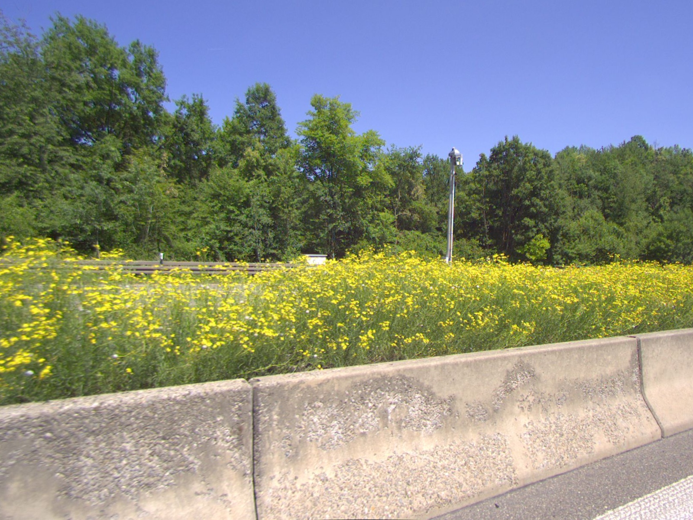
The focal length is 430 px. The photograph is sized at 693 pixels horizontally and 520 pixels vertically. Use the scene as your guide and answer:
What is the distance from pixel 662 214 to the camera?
5828cm

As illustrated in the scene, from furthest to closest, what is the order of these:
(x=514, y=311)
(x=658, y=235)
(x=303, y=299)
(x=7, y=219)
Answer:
(x=658, y=235)
(x=7, y=219)
(x=514, y=311)
(x=303, y=299)

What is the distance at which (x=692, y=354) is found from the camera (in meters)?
4.22

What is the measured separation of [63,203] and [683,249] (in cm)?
6914

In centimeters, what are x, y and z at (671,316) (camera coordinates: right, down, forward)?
(376, 63, 472)

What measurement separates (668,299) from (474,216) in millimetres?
37094

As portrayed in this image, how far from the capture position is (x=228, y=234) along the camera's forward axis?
107 feet

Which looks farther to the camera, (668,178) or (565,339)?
(668,178)

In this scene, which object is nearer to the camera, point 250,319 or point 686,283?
point 250,319

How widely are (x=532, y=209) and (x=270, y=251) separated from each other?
2185cm

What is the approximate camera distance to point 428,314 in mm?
3202

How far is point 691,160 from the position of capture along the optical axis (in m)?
75.5

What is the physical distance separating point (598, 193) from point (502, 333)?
271 ft

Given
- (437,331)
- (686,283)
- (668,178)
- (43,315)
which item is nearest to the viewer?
(43,315)

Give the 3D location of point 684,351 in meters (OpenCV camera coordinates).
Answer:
(3.46, 0.90, 4.18)

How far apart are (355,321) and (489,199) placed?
1623 inches

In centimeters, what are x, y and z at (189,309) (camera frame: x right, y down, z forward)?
(-96, 29, 268)

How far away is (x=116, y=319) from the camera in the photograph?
8.45 feet

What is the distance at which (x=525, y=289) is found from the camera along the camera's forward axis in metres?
3.66

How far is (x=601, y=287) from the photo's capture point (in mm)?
4055

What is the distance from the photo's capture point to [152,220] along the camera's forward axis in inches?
1072

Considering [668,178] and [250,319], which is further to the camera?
[668,178]

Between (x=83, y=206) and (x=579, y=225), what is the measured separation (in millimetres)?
39698
